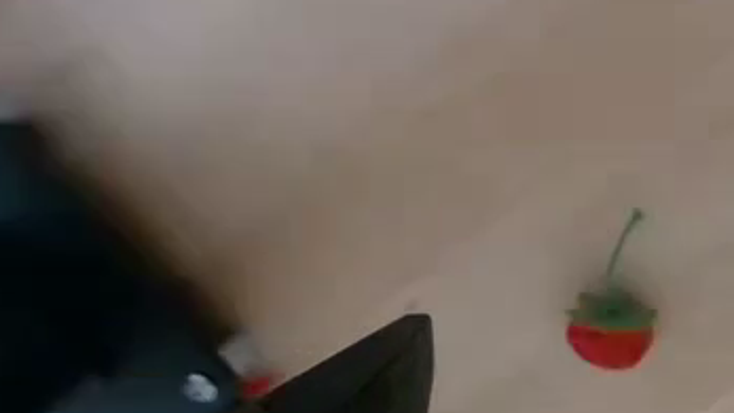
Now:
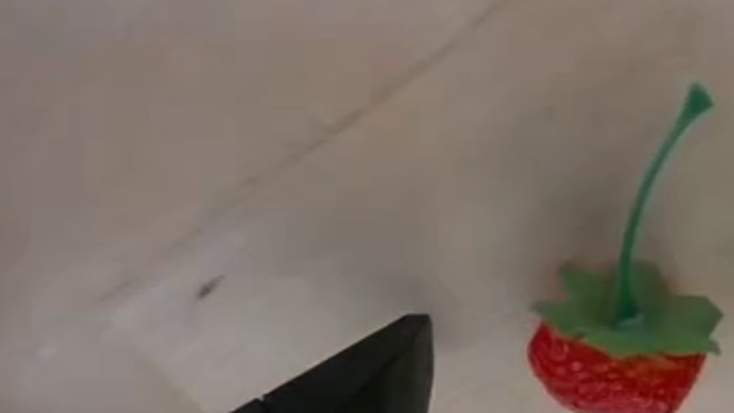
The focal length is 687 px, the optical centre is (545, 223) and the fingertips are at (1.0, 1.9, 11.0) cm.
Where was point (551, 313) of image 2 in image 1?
[575, 314]
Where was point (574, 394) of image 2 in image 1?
[590, 357]
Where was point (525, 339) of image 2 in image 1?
[564, 328]
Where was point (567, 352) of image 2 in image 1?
[583, 333]
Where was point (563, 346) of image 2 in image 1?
[580, 330]
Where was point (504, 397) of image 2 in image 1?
[553, 359]
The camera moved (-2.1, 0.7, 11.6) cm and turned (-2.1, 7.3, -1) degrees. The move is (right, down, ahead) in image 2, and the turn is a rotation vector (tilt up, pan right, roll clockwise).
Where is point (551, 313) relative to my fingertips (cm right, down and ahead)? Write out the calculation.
Match in image 1: (575, 314)
Lens distortion: small
Without the rotation = (575, 314) rotated by (2.1, -7.3, 1) degrees = (486, 288)
Shift in x = 486 − 551 = -65 px
Pixels from centre = 486 − 545 = -59 px
Depth = (focal length × move right − pixels from centre × move ahead) / shift = (687 × (-2.1) − (-59) × 11.6) / (-65) = (-1442.7 − (-684.4)) / (-65) = -758.3 / (-65) = 11.7 cm
Right of the camera = (x − centre x) × depth / focal length = (551 − 545) × 11.7 / 687 = 0.1 cm
Down from the camera = (y − centre y) × depth / focal length = (313 − 223) × 11.7 / 687 = 1.5 cm
From the fingertips = (right, down, depth) − fingertips = (0.1, 1.5, 11.7) − (1.0, 1.9, 11.0) = (-0.9, -0.4, 0.7) cm
Between the fingers? maybe
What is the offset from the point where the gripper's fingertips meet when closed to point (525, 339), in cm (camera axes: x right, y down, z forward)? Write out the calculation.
Match in image 1: (564, 328)
Lens distortion: small
Without the rotation = (564, 328) rotated by (2.1, -7.3, 1) degrees = (475, 302)
Shift in x = 475 − 525 = -50 px
Pixels from centre = 475 − 545 = -70 px
Depth = (focal length × move right − pixels from centre × move ahead) / shift = (687 × (-2.1) − (-70) × 11.6) / (-50) = (-1442.7 − (-812)) / (-50) = -630.7 / (-50) = 12.6 cm
Right of the camera = (x − centre x) × depth / focal length = (525 − 545) × 12.6 / 687 = -0.4 cm
Down from the camera = (y − centre y) × depth / focal length = (339 − 223) × 12.6 / 687 = 2.1 cm
From the fingertips = (right, down, depth) − fingertips = (-0.4, 2.1, 12.6) − (1.0, 1.9, 11.0) = (-1.4, 0.2, 1.6) cm
Between the fingers? maybe
